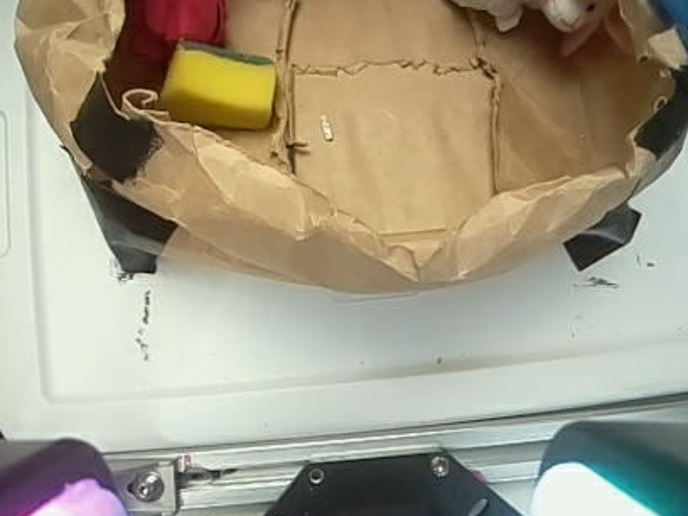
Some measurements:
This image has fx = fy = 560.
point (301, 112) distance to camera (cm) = 29.3
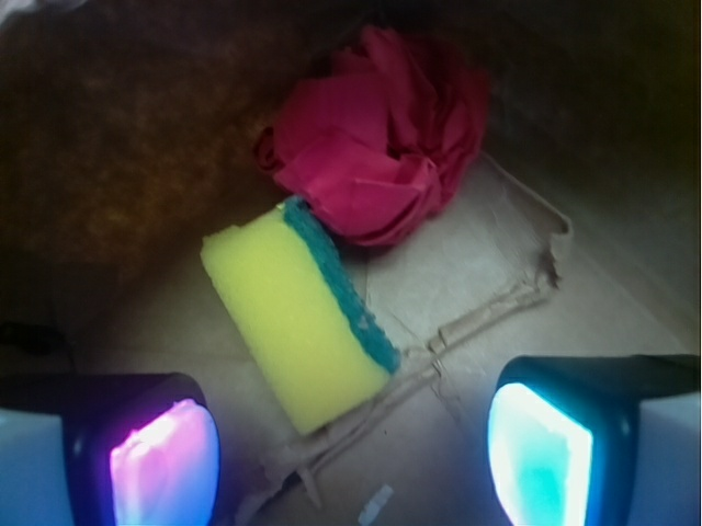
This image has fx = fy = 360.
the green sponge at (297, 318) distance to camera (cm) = 8.2
